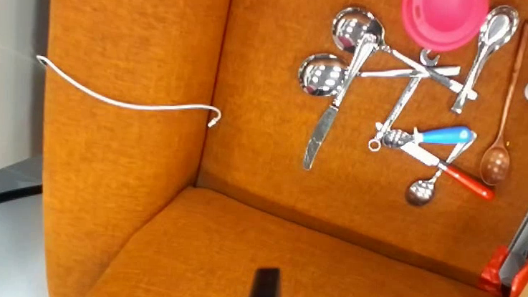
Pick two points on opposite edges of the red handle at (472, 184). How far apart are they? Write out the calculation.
Physical size ≈ 9.9 cm
Endpoints: (441, 164), (493, 198)
Apparent size = √((493 - 441)² + (198 - 164)²) = 62 px
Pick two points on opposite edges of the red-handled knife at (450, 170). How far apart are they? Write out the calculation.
Physical size ≈ 16.6 cm
Endpoints: (404, 143), (493, 197)
Apparent size = √((493 - 404)² + (197 - 143)²) = 104 px
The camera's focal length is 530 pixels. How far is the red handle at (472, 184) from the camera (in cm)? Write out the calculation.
Distance from the camera = focal length × physical size / apparent size = 530 × 9.9 / 62 = 84.6 cm
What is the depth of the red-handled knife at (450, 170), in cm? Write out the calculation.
Distance from the camera = focal length × physical size / apparent size = 530 × 16.6 / 104 = 84.6 cm
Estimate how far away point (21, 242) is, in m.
1.05
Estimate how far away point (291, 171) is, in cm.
88.3
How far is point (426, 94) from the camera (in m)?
0.80
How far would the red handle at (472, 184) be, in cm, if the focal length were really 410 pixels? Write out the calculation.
Distance from the camera = focal length × physical size / apparent size = 410 × 9.9 / 62 = 65.5 cm
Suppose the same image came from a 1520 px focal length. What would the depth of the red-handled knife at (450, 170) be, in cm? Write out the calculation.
Distance from the camera = focal length × physical size / apparent size = 1520 × 16.6 / 104 = 242.6 cm
